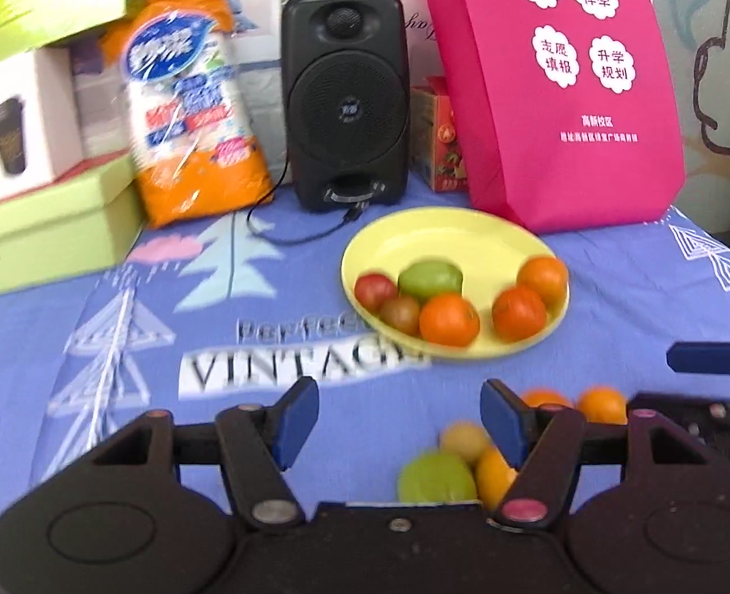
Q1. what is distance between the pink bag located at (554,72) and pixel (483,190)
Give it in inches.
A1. 6.1 inches or so.

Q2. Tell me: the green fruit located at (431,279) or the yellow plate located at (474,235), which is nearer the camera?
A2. Going with the green fruit.

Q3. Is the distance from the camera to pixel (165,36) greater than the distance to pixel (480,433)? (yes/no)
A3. Yes.

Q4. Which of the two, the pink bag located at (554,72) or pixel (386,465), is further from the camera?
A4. The more distant is the pink bag located at (554,72).

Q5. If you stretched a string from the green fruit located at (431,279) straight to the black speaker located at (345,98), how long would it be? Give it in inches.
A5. It comes to 8.3 inches.

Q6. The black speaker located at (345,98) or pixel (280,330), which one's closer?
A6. Pretty sure it's pixel (280,330).

